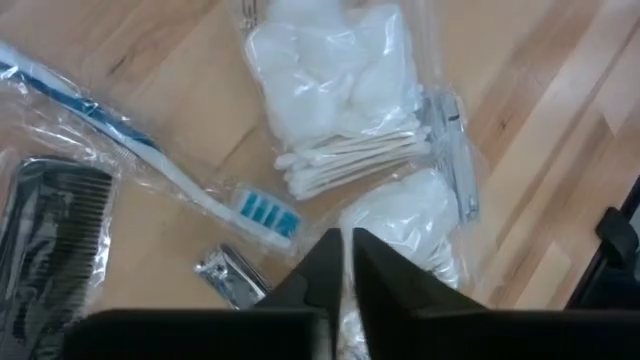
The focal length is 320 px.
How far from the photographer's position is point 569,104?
0.231 meters

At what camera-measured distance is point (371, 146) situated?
15.4 cm

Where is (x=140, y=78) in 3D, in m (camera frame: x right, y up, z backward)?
(-0.071, 0.041, -0.126)

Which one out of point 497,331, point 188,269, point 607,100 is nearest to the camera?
point 497,331

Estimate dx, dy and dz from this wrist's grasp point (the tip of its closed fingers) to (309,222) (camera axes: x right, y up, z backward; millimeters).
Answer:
(-16, 0, -44)

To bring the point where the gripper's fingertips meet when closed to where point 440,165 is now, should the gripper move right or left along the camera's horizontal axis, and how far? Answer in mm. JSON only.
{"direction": "right", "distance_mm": 54}

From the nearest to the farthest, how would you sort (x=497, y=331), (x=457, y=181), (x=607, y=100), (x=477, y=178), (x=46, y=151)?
(x=497, y=331) → (x=46, y=151) → (x=457, y=181) → (x=477, y=178) → (x=607, y=100)

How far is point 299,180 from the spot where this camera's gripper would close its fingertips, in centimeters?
4.5

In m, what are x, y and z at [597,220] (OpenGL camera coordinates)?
(0.224, -0.030, -0.260)

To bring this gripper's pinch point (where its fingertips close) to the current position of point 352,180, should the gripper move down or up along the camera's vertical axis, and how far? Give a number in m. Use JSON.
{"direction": "up", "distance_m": 0.020}

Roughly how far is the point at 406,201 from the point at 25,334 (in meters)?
0.163

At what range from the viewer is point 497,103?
7.98 inches

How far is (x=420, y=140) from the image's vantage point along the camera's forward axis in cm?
16.6

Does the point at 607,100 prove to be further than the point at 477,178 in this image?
Yes

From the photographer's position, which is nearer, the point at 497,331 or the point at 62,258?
the point at 497,331

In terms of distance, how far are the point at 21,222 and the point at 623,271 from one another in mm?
406

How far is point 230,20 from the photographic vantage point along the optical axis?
0.137m

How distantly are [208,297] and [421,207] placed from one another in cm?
10.9

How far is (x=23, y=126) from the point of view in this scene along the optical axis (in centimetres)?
11.4

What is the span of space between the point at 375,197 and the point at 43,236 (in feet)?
0.439

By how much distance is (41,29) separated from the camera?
0.113 meters

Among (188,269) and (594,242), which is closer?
(188,269)

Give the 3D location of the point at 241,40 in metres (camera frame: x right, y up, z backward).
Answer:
(-0.035, 0.062, -0.139)

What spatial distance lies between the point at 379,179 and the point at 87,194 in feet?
0.410

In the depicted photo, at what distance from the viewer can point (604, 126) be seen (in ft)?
0.820

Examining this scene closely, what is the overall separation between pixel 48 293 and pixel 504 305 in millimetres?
259

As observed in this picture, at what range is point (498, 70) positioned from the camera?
200 mm
